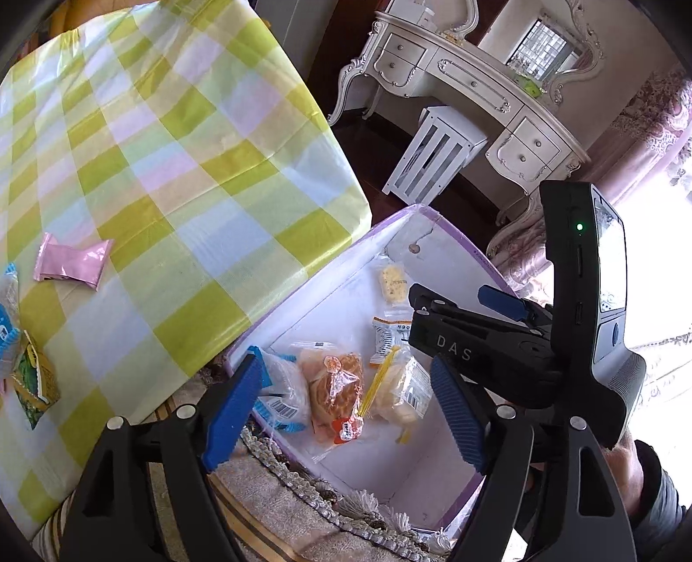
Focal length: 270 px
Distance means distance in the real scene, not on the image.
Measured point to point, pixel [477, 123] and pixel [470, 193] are 0.56 m apart.
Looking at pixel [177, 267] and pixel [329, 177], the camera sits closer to pixel [177, 267].
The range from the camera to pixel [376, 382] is 0.26 m.
